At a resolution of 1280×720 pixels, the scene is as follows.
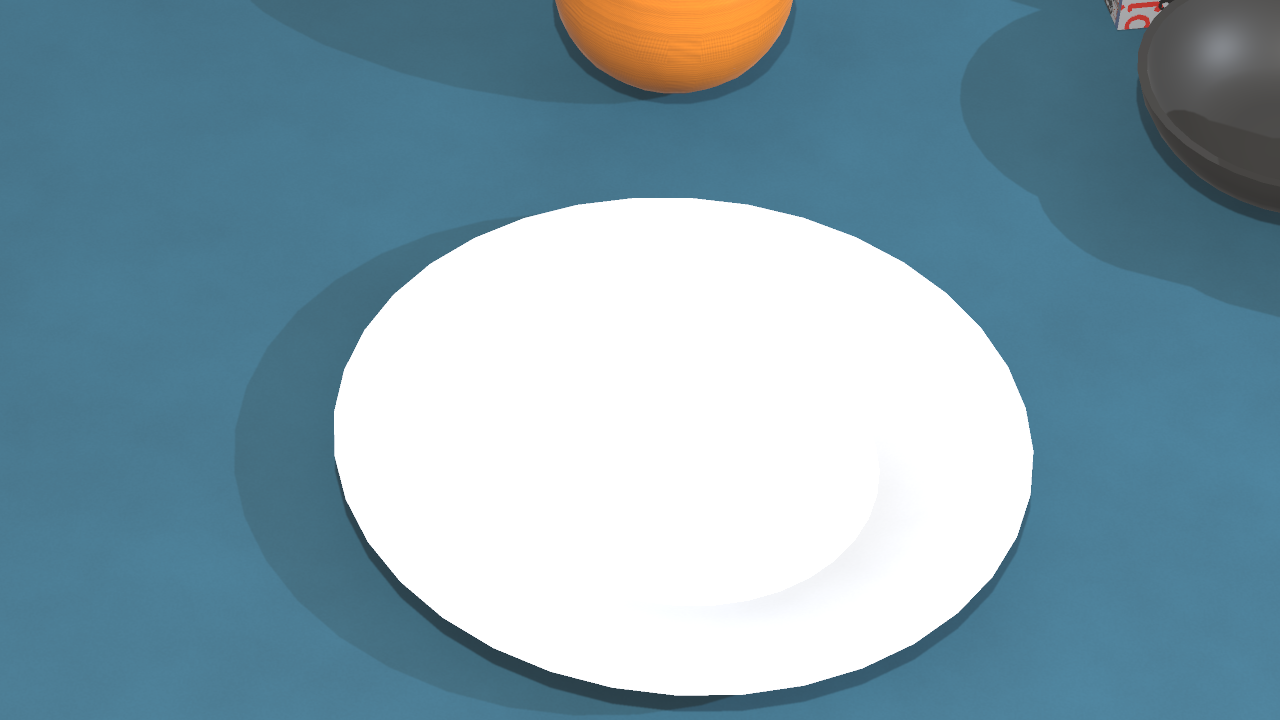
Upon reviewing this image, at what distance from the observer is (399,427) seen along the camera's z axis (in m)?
1.167

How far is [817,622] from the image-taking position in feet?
3.684

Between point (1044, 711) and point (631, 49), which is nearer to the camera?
point (1044, 711)

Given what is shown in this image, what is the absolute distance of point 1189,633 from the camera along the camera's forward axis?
1.142 metres

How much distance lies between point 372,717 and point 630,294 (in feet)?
0.574

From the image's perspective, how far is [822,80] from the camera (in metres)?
1.304

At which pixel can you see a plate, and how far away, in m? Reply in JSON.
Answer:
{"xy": [683, 446], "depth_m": 1.178}

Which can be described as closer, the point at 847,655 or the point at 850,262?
the point at 847,655

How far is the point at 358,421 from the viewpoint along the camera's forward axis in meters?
1.164

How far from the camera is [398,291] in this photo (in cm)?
120.2

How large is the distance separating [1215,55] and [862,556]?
0.248 meters

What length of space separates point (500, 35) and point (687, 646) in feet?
0.900

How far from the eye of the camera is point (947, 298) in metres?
1.212

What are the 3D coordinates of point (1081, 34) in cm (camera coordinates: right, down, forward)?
(14.2, -10.5, 132.7)

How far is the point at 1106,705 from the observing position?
1121 mm

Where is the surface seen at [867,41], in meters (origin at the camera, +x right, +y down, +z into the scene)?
(0.073, -0.102, 1.319)

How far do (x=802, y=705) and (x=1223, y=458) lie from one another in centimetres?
16.0

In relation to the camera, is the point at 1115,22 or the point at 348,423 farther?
the point at 1115,22
